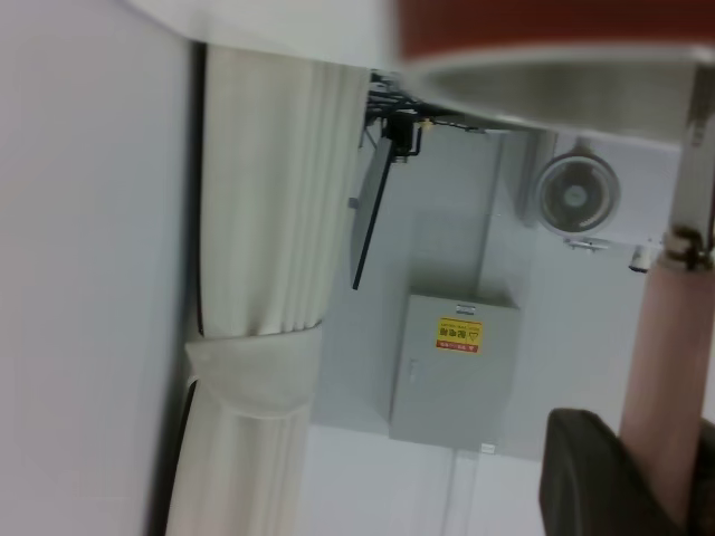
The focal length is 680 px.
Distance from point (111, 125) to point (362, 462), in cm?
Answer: Roughly 250 cm in a straight line.
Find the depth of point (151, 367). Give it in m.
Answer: Roughly 0.70 m from the viewpoint.
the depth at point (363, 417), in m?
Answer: It's roughly 2.82 m from the lens.
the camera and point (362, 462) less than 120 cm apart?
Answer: no
